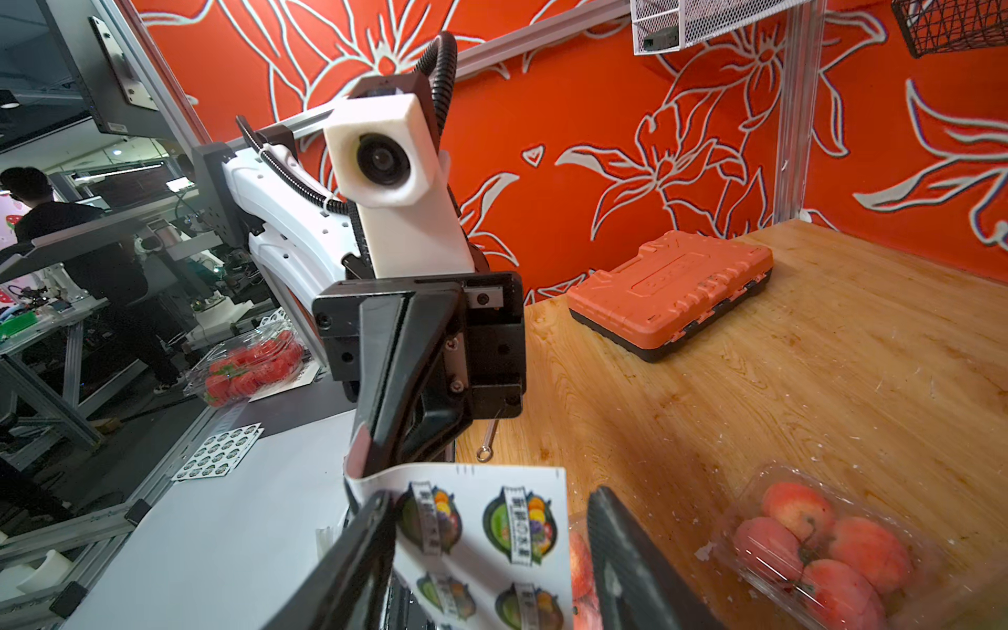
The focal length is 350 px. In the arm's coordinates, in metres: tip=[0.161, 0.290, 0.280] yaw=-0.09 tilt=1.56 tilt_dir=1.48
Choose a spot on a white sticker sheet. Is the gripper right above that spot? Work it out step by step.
White sticker sheet: at (492, 539)
Where the gripper would land: (495, 508)
Offset right in the image ≈ 0.000 m
Offset up in the image ≈ -0.010 m
Image right, in the arm's axes = (cos(yaw), sin(yaw)) = (cos(-0.09), sin(-0.09)) = (0.996, -0.090)
Image up, in the arm's axes = (-sin(yaw), cos(yaw)) = (0.090, 0.996)
Move = offset right × image right + offset up × image up = 0.000 × (0.996, -0.090) + (-0.010) × (0.090, 0.996) = (-0.001, -0.010) m
Goal = tip + move = (0.161, 0.290) + (-0.001, -0.010) = (0.160, 0.280) m
Distance to move = √((-0.001)² + (-0.010)²) = 0.010 m
Lined up (within 0.02 m)? 0.010 < 0.02, so yes
